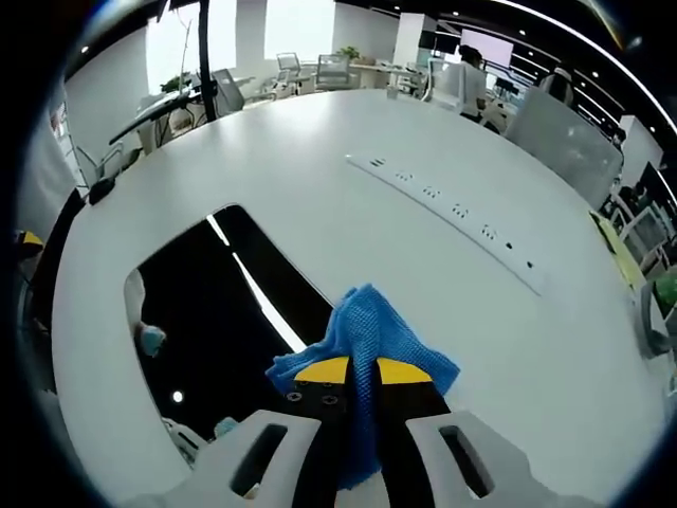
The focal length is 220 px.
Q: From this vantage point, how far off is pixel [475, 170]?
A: 12.6 in
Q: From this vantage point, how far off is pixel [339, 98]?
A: 22.2 in
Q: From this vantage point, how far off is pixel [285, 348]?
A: 5.2 in
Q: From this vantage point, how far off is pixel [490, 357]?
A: 5.4 in
